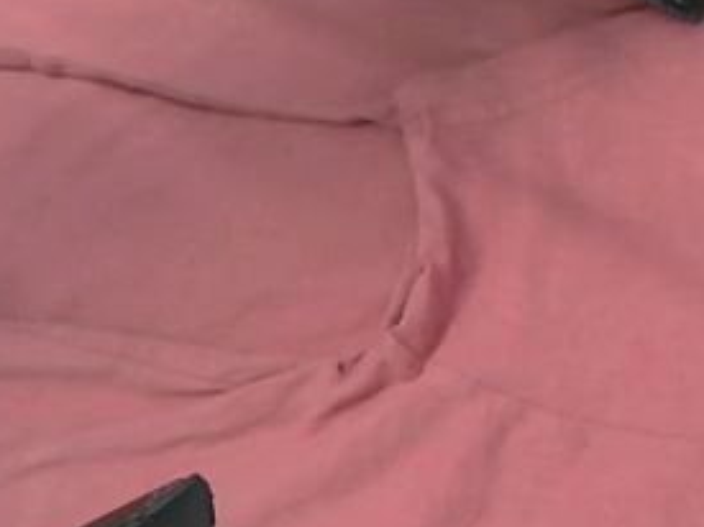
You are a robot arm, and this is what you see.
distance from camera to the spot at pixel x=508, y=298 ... 13.7 in
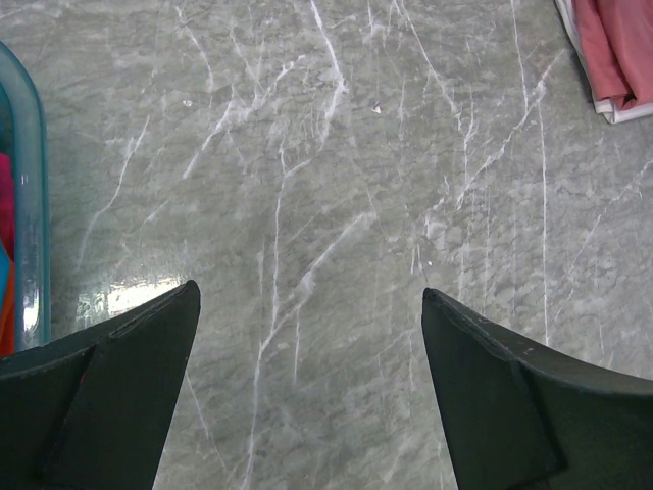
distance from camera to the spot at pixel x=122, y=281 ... 11.4 in
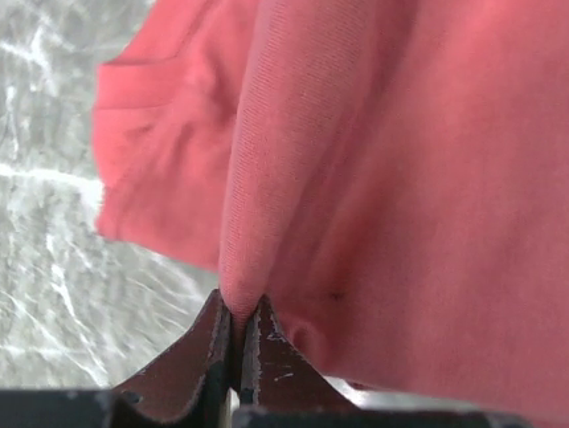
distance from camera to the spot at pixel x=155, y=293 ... 9.1 in
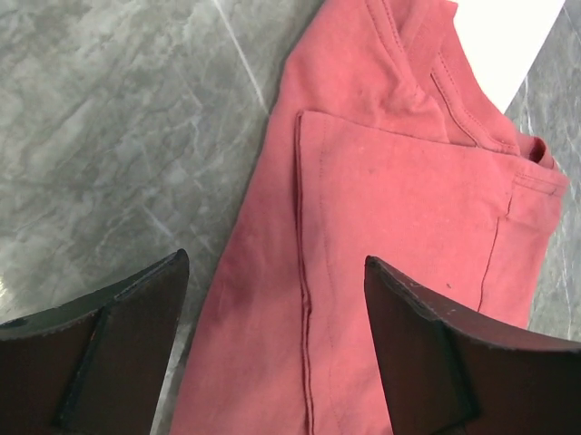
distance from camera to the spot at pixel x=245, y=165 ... 6.8 in
